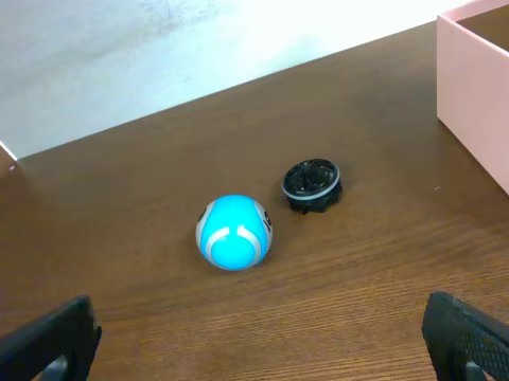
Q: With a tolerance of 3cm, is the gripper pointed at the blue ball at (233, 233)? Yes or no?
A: No.
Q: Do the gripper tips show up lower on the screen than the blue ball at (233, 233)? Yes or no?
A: Yes.
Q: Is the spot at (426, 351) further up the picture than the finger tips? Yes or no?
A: No.
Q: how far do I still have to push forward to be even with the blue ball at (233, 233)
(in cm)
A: 14.0cm.
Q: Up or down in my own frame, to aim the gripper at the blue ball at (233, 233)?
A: Down.
